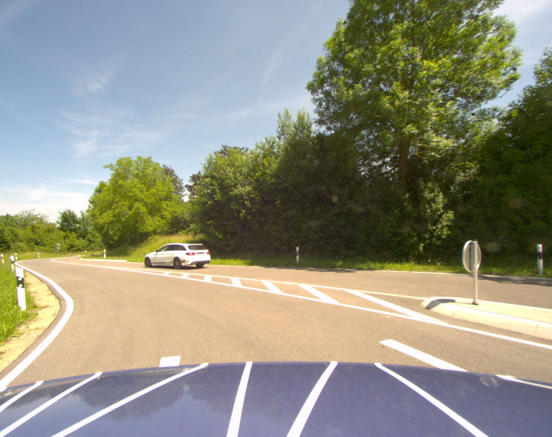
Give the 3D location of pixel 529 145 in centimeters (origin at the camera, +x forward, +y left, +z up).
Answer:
(1195, -1043, 298)

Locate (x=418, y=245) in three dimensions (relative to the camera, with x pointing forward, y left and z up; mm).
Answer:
(12924, -6797, -1325)

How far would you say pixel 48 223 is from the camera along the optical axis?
54.7 metres

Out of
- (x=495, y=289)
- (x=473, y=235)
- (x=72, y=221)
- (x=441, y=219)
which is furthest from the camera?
(x=72, y=221)

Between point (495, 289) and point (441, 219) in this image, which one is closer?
point (495, 289)

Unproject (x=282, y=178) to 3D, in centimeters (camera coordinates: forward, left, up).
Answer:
(1627, -27, 251)

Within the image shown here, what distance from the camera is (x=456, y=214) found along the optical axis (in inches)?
522

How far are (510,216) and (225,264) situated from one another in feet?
46.3

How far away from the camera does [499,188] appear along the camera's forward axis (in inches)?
495

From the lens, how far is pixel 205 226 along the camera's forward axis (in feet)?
69.6

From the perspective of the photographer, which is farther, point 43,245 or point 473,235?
point 43,245

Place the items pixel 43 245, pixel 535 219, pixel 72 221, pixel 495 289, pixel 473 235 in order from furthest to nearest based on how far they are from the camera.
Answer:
pixel 72 221 → pixel 43 245 → pixel 473 235 → pixel 535 219 → pixel 495 289

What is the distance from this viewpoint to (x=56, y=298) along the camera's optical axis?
22.3 feet

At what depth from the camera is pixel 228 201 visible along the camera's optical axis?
1938 cm

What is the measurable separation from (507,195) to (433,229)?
2.89m

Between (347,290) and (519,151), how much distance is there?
40.0ft

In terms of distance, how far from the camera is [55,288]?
8453 millimetres

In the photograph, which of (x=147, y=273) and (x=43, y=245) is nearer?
(x=147, y=273)

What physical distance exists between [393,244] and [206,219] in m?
13.2

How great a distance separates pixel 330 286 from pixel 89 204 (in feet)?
150

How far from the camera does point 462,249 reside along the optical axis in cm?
1291

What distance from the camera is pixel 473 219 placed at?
1257 cm

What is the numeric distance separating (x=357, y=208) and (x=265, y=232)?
6.84m
